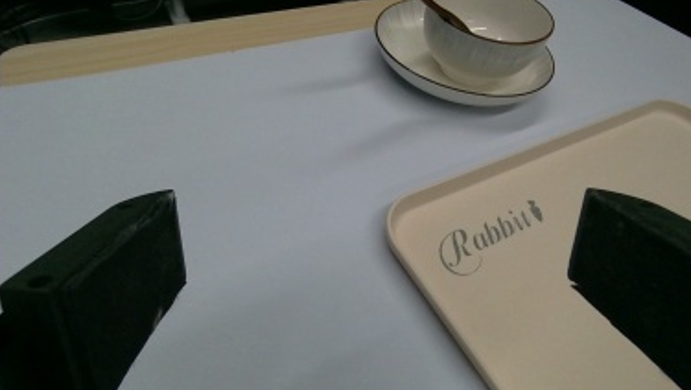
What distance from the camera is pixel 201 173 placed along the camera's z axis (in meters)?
0.286

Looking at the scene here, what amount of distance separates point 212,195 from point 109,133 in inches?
4.03

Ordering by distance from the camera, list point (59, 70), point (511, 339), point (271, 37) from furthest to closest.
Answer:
point (271, 37), point (59, 70), point (511, 339)

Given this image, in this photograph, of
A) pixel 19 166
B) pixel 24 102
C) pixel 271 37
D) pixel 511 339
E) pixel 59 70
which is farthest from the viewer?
pixel 271 37

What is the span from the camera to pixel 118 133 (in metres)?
0.303

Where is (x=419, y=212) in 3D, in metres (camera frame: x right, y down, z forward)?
(0.053, 0.013, 0.285)

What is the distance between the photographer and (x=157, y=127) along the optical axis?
31.2 cm

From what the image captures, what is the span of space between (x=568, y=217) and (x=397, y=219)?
0.450 feet

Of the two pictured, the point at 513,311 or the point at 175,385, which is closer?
the point at 175,385

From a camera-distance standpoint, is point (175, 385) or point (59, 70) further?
point (59, 70)

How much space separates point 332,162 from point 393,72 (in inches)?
5.74

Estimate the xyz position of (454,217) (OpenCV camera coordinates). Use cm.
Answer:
(7.8, 1.7, 28.6)

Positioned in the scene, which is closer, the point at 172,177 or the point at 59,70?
the point at 172,177

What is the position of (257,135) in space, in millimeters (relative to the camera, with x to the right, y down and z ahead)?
(-70, -47, 319)

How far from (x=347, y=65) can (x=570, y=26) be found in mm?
333

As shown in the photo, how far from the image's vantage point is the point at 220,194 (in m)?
0.277

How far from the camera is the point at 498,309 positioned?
24.4cm

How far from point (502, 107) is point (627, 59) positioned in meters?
0.233

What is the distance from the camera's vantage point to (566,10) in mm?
557

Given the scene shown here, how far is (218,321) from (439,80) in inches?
11.81

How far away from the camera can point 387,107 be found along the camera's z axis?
364 millimetres

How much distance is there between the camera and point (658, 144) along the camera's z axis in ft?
1.249

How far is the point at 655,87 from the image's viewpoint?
0.456m
